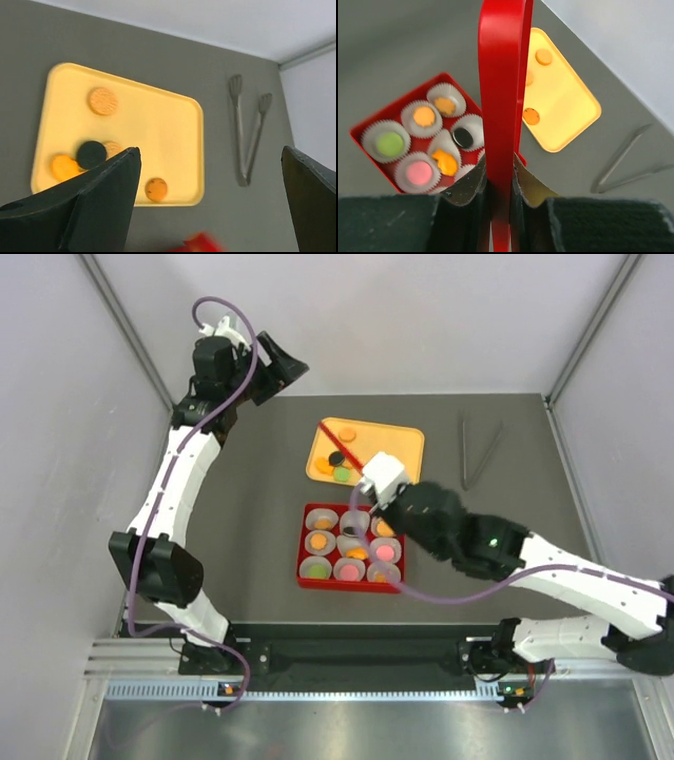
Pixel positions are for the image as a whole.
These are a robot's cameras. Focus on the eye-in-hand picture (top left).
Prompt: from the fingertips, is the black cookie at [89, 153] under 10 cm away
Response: no

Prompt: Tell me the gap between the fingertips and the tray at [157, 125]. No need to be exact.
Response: about 41 cm

